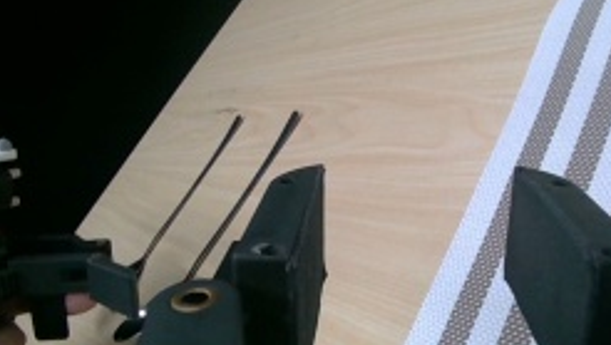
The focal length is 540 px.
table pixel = x=423, y=8
